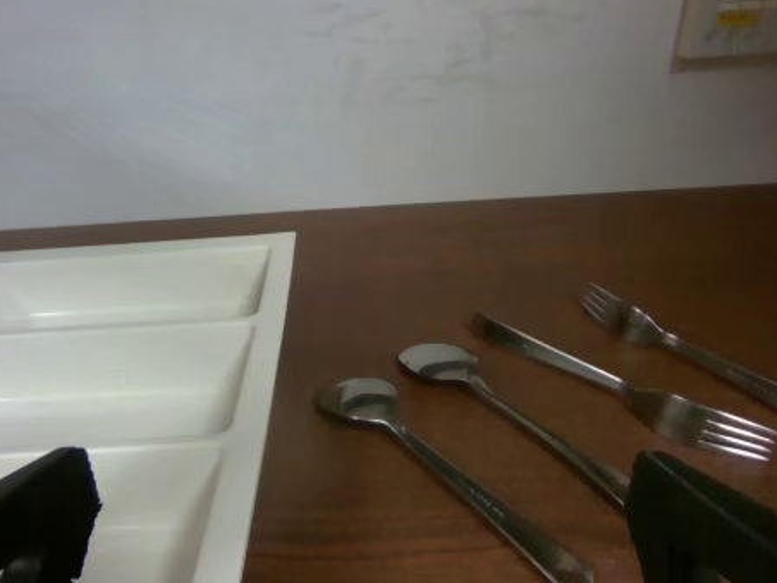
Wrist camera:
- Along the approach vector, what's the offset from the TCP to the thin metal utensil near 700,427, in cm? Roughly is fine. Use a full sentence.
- To be level with the thin metal utensil near 700,427, the gripper must still advance 18cm.
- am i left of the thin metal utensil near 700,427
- yes
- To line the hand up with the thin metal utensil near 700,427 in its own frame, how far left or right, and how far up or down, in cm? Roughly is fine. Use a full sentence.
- To center the thin metal utensil near 700,427 on the tool axis, the gripper moves 20cm right and 14cm down.
